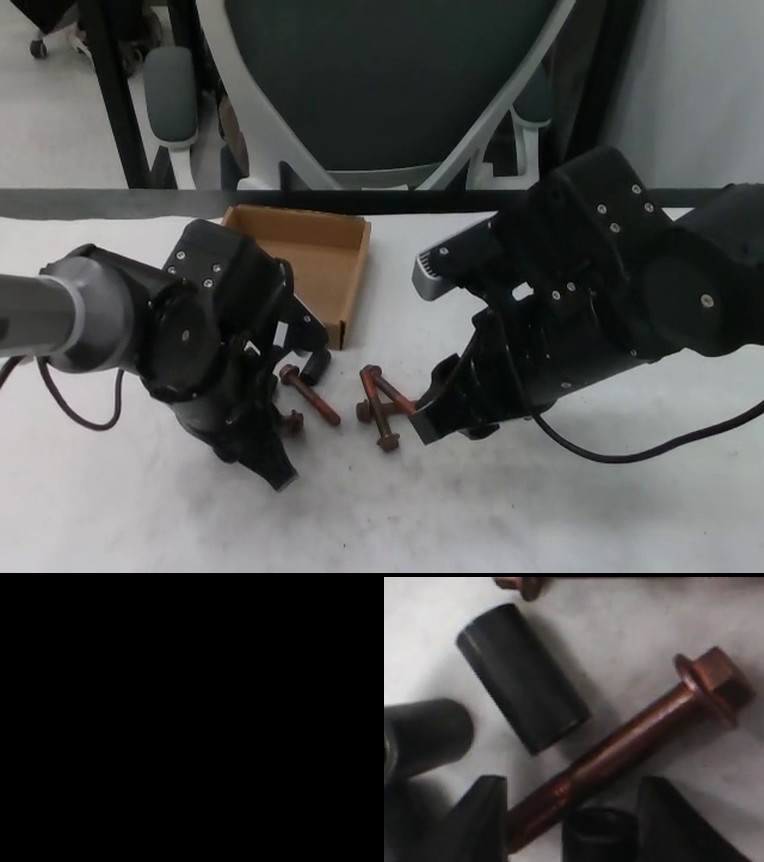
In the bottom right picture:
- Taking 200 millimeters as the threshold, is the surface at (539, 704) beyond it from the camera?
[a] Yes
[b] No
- b
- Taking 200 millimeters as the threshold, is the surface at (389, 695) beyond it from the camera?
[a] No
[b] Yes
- a
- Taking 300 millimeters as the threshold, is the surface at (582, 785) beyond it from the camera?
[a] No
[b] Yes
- a
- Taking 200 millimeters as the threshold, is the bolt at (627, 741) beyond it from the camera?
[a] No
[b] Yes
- a
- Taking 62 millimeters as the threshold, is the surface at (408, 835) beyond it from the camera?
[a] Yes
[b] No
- a
